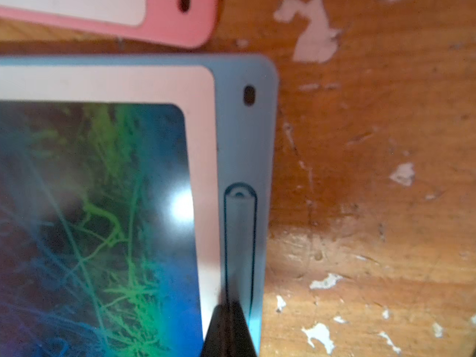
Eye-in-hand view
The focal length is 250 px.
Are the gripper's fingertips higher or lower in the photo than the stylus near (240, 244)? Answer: Lower.
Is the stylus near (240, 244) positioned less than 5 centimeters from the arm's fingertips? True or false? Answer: True.
